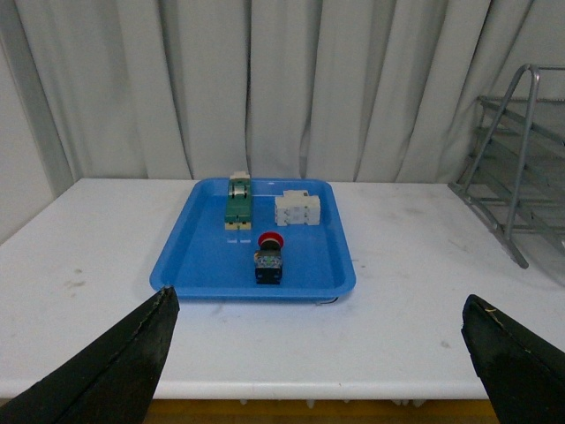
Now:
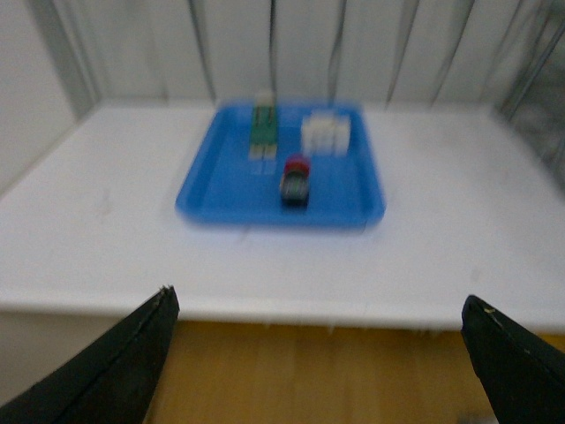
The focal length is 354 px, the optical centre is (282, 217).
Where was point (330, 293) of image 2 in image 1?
[305, 367]
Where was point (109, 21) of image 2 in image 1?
[96, 105]
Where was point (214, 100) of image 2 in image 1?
[192, 178]
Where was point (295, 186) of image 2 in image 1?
[269, 257]
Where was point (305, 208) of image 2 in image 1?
[278, 279]
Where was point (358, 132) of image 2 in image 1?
[329, 208]
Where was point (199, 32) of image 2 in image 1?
[180, 116]
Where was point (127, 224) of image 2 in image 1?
[99, 299]
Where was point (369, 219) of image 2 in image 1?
[341, 290]
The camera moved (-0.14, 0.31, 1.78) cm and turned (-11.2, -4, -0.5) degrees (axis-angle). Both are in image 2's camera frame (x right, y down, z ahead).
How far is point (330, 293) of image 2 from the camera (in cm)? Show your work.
Same point in image 1: (305, 367)
Lens distortion: small
With the camera's turn undone = (305, 367) rotated by (11.2, 4, 0.5) degrees = (327, 292)
Parallax in x = 327 - 330 = -3 px, too small to triangulate
Depth ≈ 38.6 cm
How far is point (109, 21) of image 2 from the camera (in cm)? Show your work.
Same point in image 1: (96, 105)
Lens distortion: small
With the camera's turn undone = (96, 105) rotated by (11.2, 4, 0.5) degrees = (114, 27)
Parallax in y = 27 - 21 = 6 px, too small to triangulate
Depth ≈ 61.3 cm
